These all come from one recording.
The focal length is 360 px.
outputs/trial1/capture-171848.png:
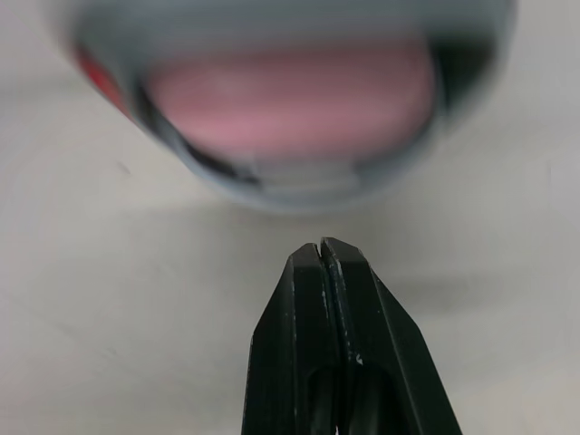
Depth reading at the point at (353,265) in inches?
2.9
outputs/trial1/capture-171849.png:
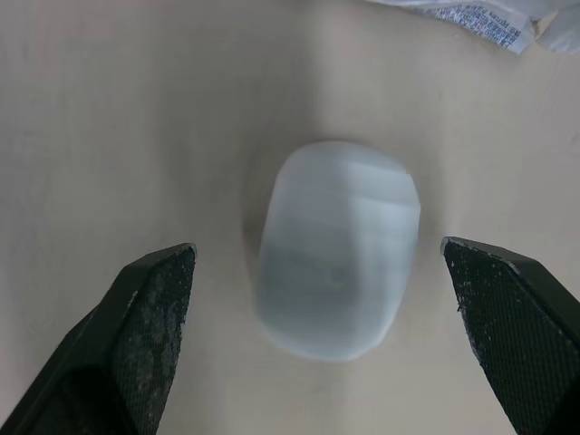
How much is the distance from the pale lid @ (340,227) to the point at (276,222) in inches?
0.7
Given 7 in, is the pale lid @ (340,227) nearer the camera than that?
Yes.
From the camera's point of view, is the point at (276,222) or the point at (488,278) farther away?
point at (276,222)
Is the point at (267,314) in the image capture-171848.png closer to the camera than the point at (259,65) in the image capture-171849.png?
Yes.
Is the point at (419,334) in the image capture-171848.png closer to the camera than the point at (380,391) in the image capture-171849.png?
Yes.
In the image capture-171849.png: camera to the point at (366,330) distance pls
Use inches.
3.9
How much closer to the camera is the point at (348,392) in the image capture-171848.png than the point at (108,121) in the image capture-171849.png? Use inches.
1.9
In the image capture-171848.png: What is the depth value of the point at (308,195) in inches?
4.6
